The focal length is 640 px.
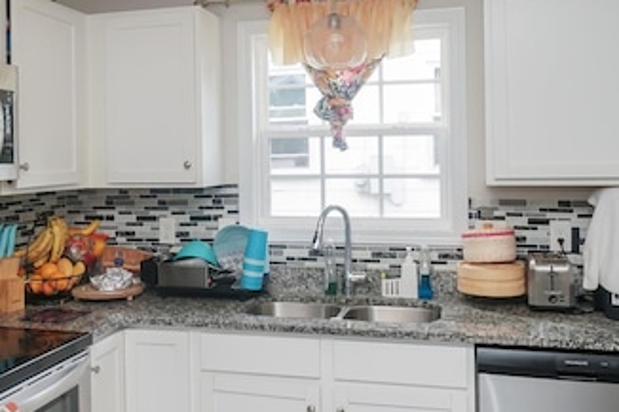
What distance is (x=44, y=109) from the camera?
2.49 meters

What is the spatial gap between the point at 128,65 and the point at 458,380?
1884 millimetres

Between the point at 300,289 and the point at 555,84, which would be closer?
the point at 555,84

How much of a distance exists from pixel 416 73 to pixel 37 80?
1612 mm

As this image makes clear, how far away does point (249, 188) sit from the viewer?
3.02 metres

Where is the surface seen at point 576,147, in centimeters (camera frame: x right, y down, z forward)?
(98, -22, 240)

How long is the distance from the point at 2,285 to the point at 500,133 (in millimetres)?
2017

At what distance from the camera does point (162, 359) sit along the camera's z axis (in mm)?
2387

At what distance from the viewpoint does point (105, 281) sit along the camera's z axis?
8.67ft

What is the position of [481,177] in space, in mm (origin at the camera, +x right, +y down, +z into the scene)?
(732, -126, 2775)

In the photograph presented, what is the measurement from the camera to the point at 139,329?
240 cm

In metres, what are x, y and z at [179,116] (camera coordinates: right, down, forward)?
(-0.57, -0.39, 2.75)

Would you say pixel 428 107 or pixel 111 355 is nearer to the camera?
pixel 111 355

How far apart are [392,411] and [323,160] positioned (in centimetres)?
120

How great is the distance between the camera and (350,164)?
9.66 feet

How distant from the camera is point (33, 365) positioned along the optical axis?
1857 mm

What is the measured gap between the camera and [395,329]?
7.13ft

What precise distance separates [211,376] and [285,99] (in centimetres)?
133

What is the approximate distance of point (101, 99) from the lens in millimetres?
2814

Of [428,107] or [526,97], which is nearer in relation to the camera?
[526,97]

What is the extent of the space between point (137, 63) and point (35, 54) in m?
0.47
